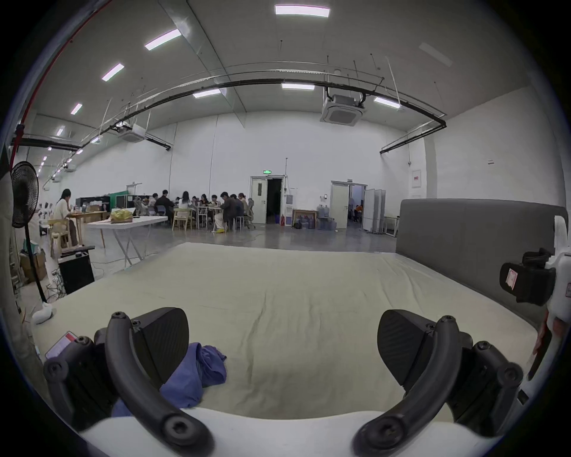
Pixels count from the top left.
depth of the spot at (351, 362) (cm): 31
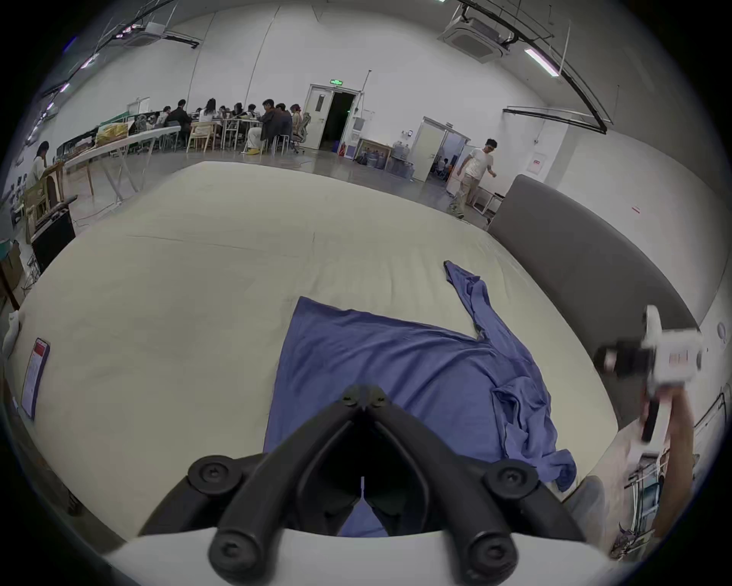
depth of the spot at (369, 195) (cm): 102
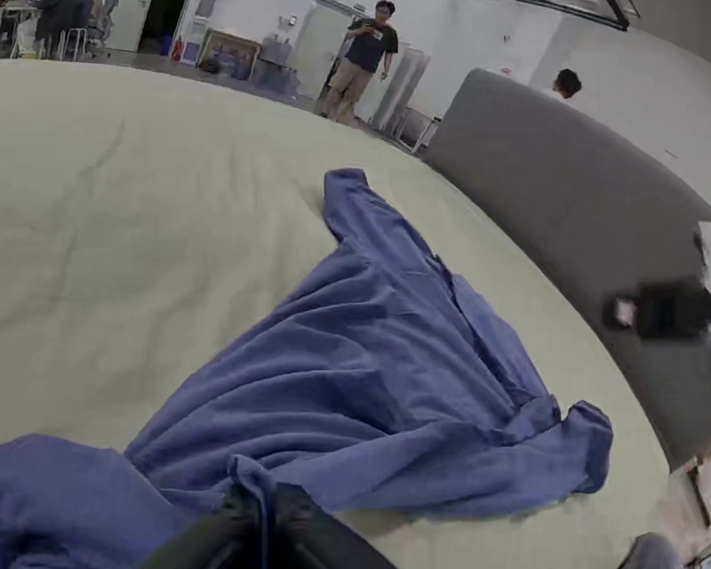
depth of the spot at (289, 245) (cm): 36
